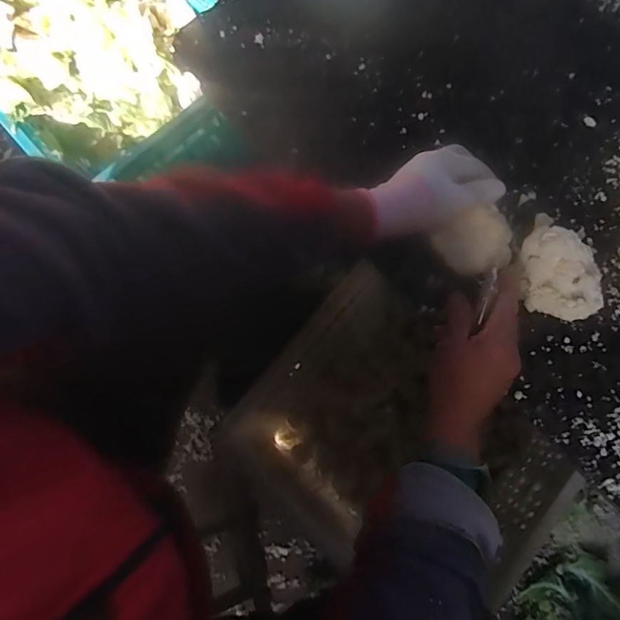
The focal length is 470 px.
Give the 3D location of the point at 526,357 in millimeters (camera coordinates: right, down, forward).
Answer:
(226, 48, 458)

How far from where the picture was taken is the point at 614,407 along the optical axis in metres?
0.431

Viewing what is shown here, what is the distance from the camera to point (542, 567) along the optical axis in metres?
0.734

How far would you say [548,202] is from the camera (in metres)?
0.481

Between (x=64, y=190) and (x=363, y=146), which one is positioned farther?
(x=363, y=146)

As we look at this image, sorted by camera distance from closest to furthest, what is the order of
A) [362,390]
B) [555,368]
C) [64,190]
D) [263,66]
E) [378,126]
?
[64,190], [555,368], [378,126], [263,66], [362,390]

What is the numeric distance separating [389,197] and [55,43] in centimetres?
65.2

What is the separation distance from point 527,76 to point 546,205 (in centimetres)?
17.4

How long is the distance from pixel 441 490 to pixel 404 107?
433 millimetres

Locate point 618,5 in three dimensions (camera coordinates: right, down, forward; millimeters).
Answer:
(397, -393, 516)

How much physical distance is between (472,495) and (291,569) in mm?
567

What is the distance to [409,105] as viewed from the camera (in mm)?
544

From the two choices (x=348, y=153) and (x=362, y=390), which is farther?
(x=362, y=390)

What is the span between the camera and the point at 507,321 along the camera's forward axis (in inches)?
14.95

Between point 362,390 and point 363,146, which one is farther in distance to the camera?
point 362,390

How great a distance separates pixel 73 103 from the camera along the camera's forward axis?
816 millimetres

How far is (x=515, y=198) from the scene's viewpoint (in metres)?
0.492

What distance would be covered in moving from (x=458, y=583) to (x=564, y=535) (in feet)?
1.874

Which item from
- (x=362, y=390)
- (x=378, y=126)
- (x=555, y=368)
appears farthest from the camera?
(x=362, y=390)

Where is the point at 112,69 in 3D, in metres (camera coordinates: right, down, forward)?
(-0.315, -0.402, 0.811)

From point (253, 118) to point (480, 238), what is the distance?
333 mm

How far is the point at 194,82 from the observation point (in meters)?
0.860

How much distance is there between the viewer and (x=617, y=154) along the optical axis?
47.2 centimetres
